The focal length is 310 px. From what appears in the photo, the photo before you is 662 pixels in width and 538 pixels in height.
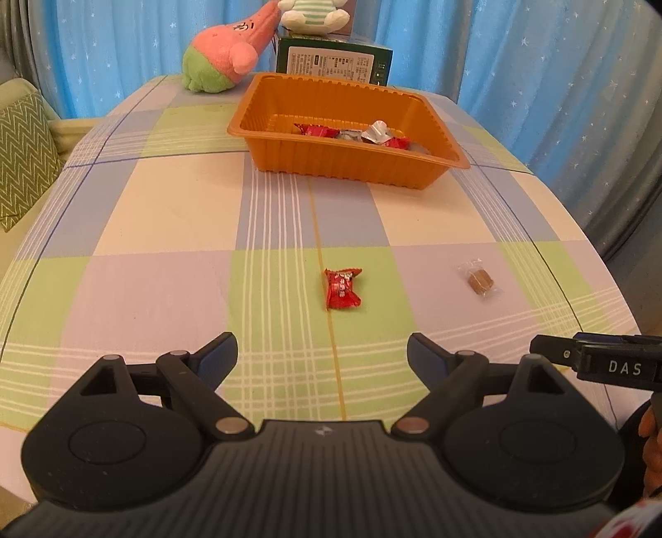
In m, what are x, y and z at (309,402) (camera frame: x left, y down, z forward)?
(0.009, 0.093, 0.190)

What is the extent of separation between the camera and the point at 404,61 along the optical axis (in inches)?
29.34

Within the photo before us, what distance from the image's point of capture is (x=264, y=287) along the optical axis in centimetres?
24.7

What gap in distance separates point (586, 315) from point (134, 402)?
42.2 centimetres

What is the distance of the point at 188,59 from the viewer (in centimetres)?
45.8

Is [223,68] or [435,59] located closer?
[223,68]

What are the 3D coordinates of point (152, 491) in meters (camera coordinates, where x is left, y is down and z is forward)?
(0.030, 0.040, 0.036)

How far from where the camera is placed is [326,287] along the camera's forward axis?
0.836 ft

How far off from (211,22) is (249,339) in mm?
888

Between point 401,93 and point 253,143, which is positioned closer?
point 253,143

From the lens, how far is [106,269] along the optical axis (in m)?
0.231

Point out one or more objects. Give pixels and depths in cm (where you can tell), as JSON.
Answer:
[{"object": "checked tablecloth", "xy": [173, 215], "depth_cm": 28.5}, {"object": "orange tray", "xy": [265, 111]}, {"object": "pink plush", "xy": [225, 54], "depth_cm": 44.6}, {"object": "green box", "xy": [333, 62], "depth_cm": 45.1}, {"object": "red-wrapped candy", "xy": [342, 288], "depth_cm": 23.6}]

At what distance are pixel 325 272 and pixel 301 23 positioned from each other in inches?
17.06

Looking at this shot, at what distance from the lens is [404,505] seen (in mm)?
38

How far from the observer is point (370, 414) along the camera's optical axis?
18.9cm

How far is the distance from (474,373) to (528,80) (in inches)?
38.27

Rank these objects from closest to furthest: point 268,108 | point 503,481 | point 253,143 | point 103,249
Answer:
point 503,481, point 103,249, point 253,143, point 268,108

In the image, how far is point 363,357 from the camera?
217mm
